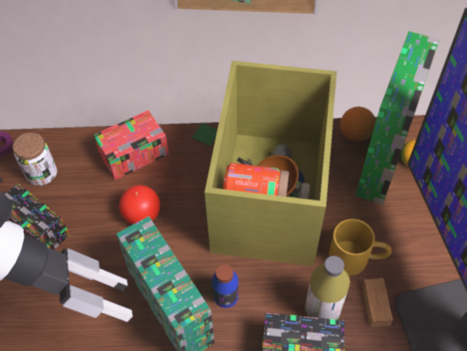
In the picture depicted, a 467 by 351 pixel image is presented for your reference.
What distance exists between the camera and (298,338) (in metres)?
1.07

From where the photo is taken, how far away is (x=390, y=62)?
243.7 centimetres

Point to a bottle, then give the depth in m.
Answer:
[225,287], 1.116 m

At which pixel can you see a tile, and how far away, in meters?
[205, 134], 1.401 meters

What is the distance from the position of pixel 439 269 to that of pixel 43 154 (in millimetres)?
801

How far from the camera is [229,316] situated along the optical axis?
3.848 feet

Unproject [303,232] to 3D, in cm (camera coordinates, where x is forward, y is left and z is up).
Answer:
(112.2, -12.3, -9.9)

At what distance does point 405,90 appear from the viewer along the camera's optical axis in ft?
3.60

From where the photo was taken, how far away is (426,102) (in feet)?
7.63

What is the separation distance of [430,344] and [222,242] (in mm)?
413

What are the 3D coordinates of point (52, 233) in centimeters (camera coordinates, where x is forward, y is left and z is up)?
(121.8, 34.3, -11.0)

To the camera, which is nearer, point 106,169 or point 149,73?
point 106,169

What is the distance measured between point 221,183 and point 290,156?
19.2cm

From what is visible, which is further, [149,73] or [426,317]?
[149,73]

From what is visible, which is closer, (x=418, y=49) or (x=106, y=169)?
(x=418, y=49)

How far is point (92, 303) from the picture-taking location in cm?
90.1

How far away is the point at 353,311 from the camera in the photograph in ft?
3.86

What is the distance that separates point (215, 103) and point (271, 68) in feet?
3.71

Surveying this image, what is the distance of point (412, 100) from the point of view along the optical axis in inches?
42.73
